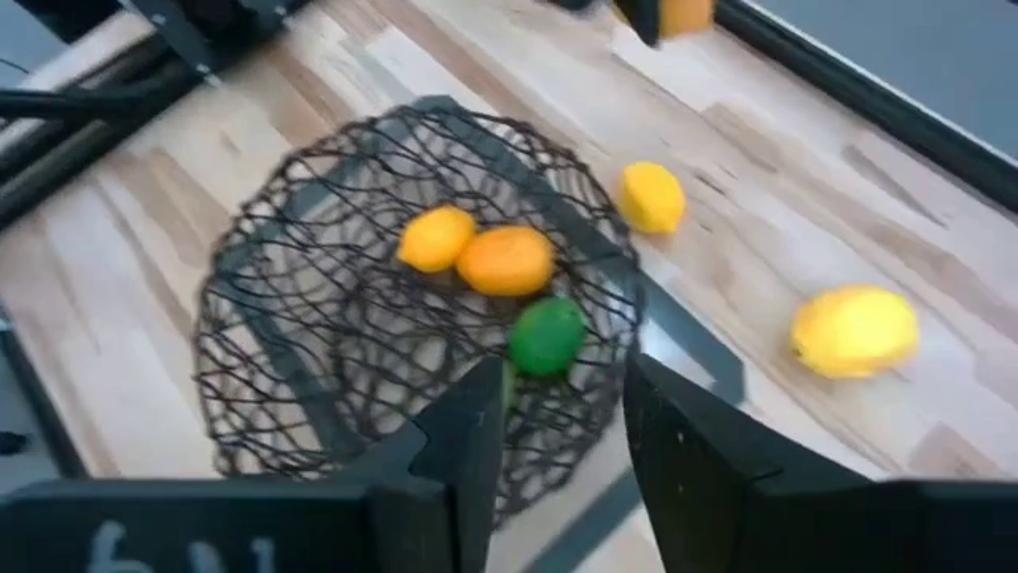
Picture-wise, does getting the yellow lemon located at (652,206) to the green fruit located at (546,339) require moving it down or up?
=> down
To place the green fruit located at (546,339) at the yellow fruit located at (856,323), which direction across the image would it travel, left or right?
=> right
The yellow lemon stays put; if you carried the yellow fruit located at (856,323) there, would you move it right or left across the image?
=> left
Robot gripper fingers open to 22 mm: is the yellow lemon too wide to fit between them?
=> yep
